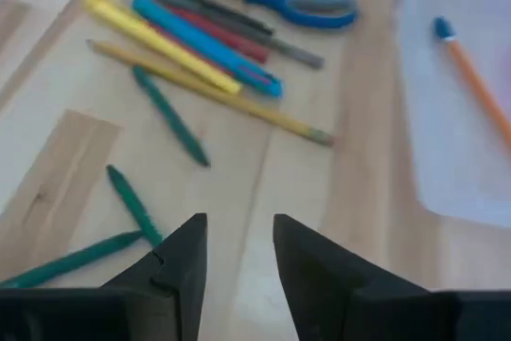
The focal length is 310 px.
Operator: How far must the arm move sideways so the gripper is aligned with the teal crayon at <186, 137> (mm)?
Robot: Left 27 millimeters.
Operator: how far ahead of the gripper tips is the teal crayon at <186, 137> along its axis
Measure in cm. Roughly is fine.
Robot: About 10 centimeters.
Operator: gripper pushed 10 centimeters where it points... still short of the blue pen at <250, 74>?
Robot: Yes.
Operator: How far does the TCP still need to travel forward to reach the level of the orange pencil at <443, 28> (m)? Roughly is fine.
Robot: About 0.21 meters.
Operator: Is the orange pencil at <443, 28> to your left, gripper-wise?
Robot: No.
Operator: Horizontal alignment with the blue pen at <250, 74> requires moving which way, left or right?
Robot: Right.
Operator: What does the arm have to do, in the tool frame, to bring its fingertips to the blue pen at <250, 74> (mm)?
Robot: Right 17 millimeters, up 45 millimeters, forward 136 millimeters.
